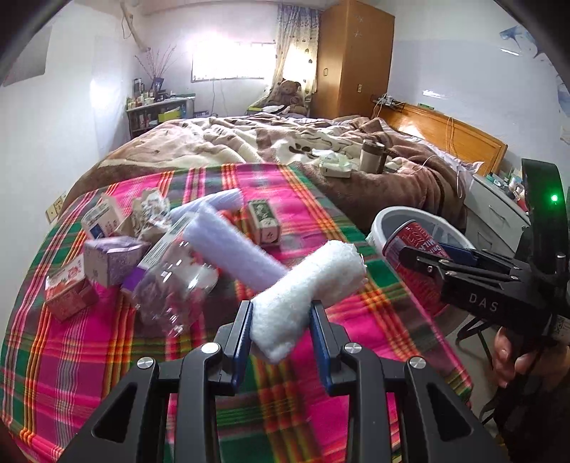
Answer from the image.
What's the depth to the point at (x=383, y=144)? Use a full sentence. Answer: Measured from the camera, the point at (x=383, y=144) is 1129 mm away.
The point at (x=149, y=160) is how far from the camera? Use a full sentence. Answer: Relative to the camera, the point at (x=149, y=160) sits at a depth of 587 mm.
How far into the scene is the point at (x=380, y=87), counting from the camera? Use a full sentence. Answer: The point at (x=380, y=87) lies at roughly 1583 mm from the camera.
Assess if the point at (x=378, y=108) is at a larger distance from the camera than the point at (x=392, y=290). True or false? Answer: True.
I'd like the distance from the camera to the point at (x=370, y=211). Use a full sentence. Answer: The camera sees the point at (x=370, y=211) at a depth of 660 mm.
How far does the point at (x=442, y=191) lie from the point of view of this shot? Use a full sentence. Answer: The point at (x=442, y=191) has a depth from the camera of 742 mm.
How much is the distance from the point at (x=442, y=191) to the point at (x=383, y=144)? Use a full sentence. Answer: Measured in 3D, the distance from the point at (x=442, y=191) to the point at (x=383, y=144) is 558 mm.
